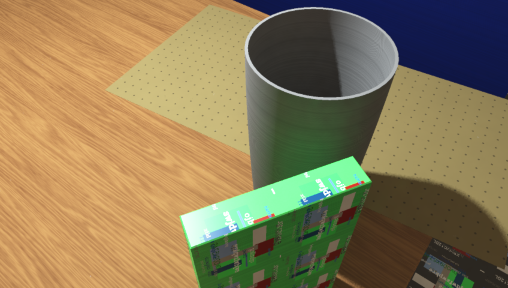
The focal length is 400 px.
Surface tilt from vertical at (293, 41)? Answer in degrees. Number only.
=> 1
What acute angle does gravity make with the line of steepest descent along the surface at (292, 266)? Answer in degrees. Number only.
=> 0
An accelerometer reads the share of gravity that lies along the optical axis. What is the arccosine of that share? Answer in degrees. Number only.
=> 41
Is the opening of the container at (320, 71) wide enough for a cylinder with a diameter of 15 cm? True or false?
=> False.
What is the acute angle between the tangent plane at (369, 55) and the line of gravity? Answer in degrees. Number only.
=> 0
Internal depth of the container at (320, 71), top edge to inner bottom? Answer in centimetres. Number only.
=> 20
